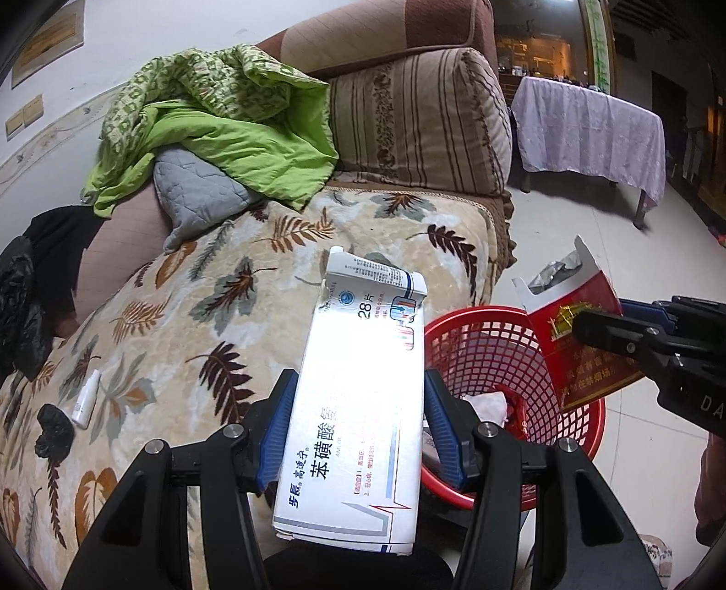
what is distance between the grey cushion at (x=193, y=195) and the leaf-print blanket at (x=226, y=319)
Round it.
I get 41 centimeters.

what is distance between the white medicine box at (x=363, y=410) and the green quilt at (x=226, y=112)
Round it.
I get 85 centimeters.

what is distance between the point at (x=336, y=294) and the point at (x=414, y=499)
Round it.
I get 9 centimeters.

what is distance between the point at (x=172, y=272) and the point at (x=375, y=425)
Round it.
I get 57 centimeters.

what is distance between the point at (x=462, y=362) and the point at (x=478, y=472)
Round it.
I get 27 centimeters.

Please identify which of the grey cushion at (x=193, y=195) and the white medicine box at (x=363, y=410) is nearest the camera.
The white medicine box is nearer.

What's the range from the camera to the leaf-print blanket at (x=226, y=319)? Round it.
It's 35 centimeters away.

